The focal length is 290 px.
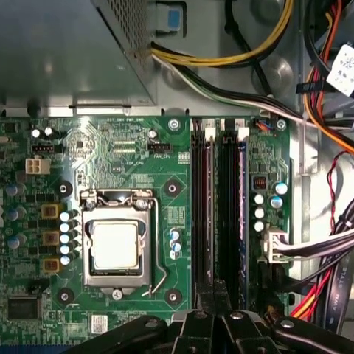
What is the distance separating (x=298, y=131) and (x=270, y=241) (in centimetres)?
8.0

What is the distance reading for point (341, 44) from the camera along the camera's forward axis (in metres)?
0.190

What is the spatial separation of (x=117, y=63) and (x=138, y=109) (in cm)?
7.9

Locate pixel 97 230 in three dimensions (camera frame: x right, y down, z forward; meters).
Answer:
(-0.052, 0.036, 0.197)

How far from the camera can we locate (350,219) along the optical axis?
139mm

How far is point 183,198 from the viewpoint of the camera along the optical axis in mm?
199

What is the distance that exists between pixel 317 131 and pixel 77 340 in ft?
0.723

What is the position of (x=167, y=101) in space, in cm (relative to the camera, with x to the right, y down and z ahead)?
(-0.7, -5.3, 20.9)

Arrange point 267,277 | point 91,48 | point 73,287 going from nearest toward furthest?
1. point 91,48
2. point 267,277
3. point 73,287

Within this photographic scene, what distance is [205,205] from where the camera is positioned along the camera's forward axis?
19.4cm

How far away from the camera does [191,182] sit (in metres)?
0.197

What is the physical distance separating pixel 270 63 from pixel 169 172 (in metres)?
0.105

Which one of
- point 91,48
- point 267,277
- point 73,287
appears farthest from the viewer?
point 73,287

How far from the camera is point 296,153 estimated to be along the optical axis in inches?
7.92

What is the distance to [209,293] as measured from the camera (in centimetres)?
13.3

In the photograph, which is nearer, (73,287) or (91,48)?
(91,48)

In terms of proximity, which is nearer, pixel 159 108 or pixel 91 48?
pixel 91 48

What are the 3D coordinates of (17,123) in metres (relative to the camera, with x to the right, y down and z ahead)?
(-0.109, -0.037, 0.207)

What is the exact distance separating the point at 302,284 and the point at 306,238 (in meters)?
0.063

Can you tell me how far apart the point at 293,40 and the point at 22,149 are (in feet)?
0.668

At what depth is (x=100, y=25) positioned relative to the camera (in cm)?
9.6

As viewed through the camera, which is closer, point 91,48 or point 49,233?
point 91,48

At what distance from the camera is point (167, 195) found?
20.0 centimetres
